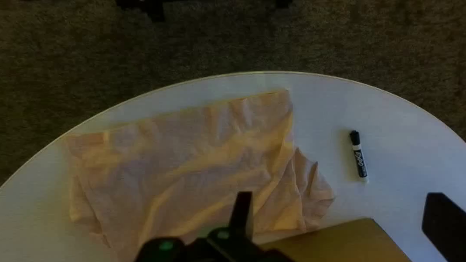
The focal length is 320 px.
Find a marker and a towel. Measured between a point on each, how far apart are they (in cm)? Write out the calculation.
Marker: pixel (359, 157), depth ≈ 65.4 cm
Towel: pixel (190, 165), depth ≈ 60.0 cm
Gap across the image ≈ 33.0 cm
Depth gap = 65.4 - 60.0 = 5.4 cm
Distance = sqrt(gap across the image^2 + depth gap^2) = sqrt(33.0^2 + 5.4^2) = 33.4 cm
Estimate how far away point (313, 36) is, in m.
1.260
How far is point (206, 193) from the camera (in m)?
0.626
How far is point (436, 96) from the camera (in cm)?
144.5
